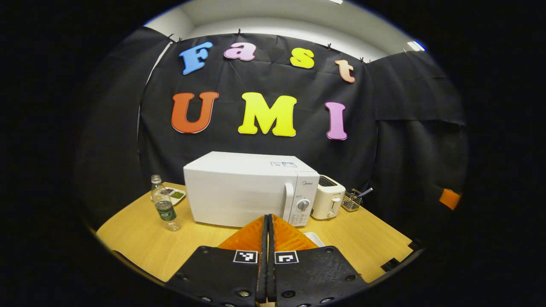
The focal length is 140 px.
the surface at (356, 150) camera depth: 0.861 metres
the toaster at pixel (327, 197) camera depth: 0.440 metres
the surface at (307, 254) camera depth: 0.061 metres
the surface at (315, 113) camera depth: 0.813 metres
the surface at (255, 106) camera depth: 0.759 metres
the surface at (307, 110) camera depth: 0.810 metres
